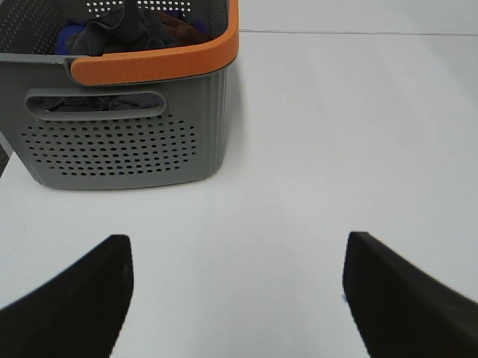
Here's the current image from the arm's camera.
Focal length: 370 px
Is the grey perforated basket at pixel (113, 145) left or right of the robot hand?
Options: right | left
left
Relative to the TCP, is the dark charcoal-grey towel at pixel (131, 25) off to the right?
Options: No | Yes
No
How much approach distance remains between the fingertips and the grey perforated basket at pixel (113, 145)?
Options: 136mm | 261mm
261mm
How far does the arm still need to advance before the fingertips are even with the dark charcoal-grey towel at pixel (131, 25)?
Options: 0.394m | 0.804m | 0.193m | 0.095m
0.394m
